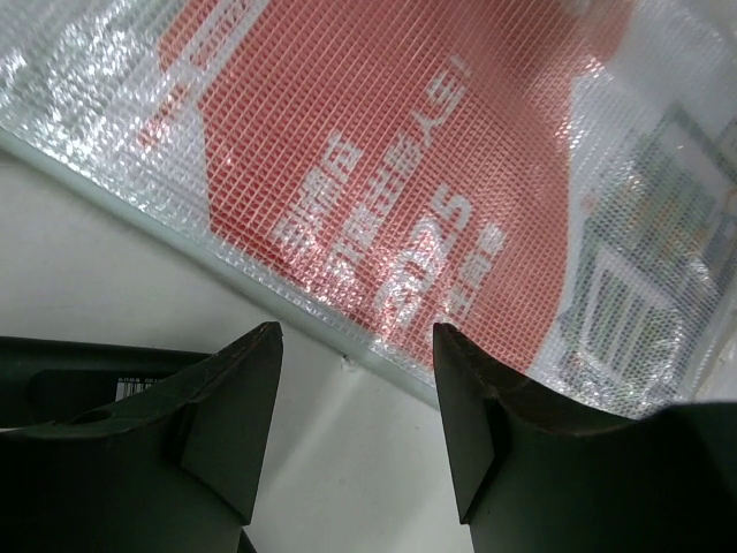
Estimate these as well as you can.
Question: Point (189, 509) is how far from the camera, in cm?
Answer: Looks like 7.6 centimeters.

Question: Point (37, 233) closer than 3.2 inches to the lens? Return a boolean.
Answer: False

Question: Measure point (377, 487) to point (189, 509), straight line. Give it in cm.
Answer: That's roughly 12.6 centimeters.

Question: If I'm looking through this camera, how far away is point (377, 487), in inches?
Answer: 7.4 inches, roughly.

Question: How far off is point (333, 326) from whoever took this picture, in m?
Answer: Maybe 0.173 meters.

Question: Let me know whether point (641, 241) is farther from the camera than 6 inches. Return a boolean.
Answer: True

